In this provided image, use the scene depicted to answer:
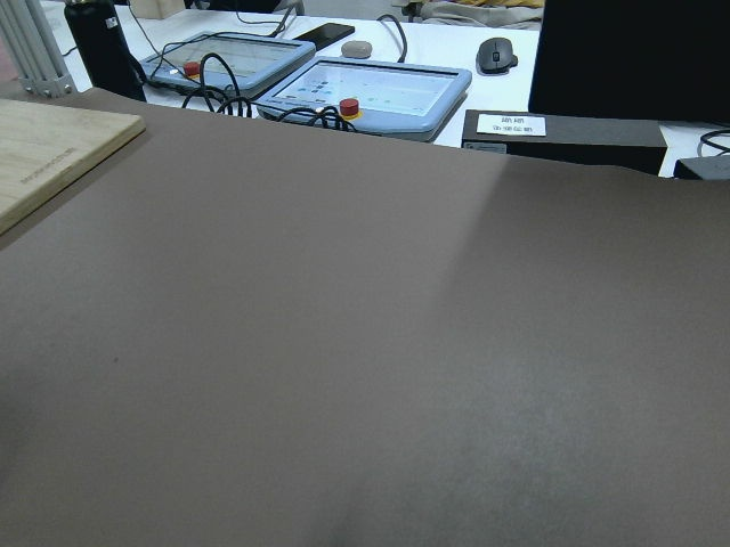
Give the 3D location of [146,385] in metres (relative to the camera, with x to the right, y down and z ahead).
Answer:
(-0.142, 0.074, 0.342)

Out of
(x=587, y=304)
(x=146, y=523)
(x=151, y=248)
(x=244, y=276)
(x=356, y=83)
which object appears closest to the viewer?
(x=146, y=523)

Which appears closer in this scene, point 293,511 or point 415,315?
point 293,511

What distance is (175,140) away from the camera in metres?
0.593

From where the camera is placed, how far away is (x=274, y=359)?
0.352 m

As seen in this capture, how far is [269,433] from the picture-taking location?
31.1 cm

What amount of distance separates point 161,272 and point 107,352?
83 mm

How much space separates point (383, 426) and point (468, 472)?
5.4cm

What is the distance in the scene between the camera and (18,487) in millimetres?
295

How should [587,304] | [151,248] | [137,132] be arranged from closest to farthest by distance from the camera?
[587,304], [151,248], [137,132]

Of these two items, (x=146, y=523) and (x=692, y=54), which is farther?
(x=692, y=54)

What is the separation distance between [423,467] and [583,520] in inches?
3.28

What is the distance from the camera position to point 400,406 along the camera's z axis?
0.320 m

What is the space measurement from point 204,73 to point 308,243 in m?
0.628

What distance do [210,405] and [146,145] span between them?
1.228ft

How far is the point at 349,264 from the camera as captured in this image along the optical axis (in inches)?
16.47

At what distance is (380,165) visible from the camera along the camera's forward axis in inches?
20.73

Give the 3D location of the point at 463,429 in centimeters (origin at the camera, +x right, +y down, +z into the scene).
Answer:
(5.6, 9.1, 30.5)

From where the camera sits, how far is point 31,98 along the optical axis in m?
0.691

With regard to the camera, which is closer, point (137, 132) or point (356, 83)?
point (137, 132)

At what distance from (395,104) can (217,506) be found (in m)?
0.649

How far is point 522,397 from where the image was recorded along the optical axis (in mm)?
319

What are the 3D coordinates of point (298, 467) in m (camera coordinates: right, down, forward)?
(-0.038, 0.109, 0.294)
